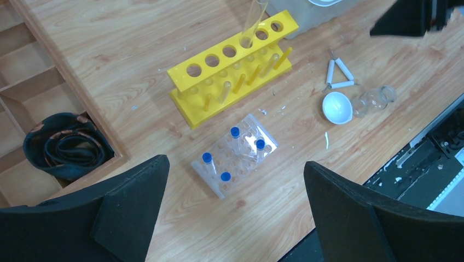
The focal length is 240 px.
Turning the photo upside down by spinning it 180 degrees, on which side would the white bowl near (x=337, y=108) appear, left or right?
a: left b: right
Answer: a: left
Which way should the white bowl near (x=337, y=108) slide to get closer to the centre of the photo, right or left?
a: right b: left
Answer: b: left
